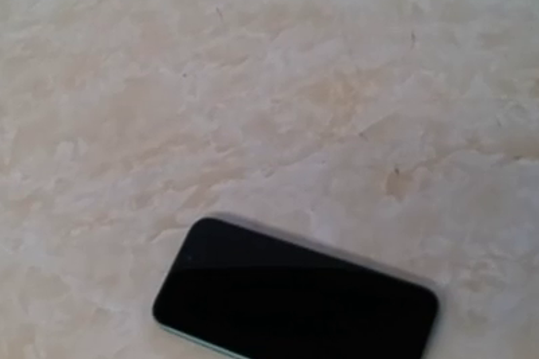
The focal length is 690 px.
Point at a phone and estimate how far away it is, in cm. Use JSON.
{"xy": [340, 326], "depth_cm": 35.4}
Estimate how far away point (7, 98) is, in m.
0.488
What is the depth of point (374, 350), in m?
0.346
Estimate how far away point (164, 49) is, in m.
0.476
